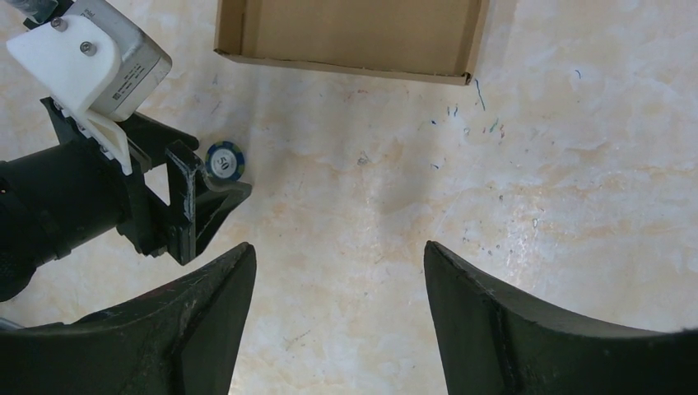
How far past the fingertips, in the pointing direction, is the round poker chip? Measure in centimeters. Approx. 15.8 cm
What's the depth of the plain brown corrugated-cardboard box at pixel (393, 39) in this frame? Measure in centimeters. Approx. 27.6 cm
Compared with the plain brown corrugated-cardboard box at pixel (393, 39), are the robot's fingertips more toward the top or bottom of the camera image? Bottom
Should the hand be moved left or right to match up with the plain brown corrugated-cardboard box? Right
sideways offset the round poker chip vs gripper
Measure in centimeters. Left: 10.9 cm
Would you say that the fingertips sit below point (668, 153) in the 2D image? Yes
